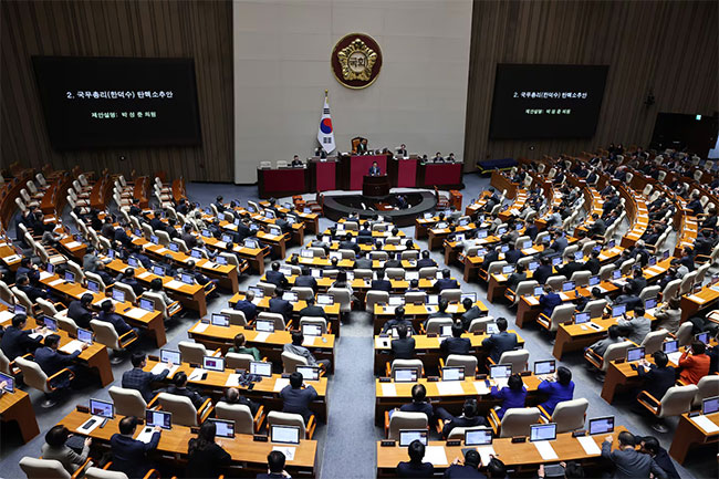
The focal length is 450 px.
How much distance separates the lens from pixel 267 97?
19953 mm

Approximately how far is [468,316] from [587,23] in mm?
20965

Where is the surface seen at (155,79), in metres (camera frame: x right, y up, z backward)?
(-8.55, 6.72, -18.78)

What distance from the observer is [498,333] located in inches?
297

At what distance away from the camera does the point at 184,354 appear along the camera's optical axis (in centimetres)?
725

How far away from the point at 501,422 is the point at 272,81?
696 inches

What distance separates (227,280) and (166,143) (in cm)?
1154

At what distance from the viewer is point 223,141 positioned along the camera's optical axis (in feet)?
67.9

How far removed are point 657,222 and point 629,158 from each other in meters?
11.0

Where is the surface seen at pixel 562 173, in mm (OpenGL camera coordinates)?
(8899, 2910, -19656)

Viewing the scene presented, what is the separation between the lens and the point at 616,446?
17.8 feet

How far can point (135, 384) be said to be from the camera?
640 cm

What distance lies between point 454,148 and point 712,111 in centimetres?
1536

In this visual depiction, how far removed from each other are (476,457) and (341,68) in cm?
1836

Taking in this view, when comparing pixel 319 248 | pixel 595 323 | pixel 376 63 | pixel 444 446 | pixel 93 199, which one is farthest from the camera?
pixel 376 63

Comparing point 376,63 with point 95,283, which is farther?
point 376,63

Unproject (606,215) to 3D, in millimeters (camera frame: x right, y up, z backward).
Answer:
(8288, 816, -15031)

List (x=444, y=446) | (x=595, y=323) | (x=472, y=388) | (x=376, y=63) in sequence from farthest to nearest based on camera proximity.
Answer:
(x=376, y=63) > (x=595, y=323) > (x=472, y=388) > (x=444, y=446)

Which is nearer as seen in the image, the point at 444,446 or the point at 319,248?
the point at 444,446

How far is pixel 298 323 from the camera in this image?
891 centimetres

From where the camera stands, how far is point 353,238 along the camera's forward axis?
44.2 feet

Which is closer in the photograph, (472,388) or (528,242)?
(472,388)

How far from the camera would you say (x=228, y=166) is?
21.2 m
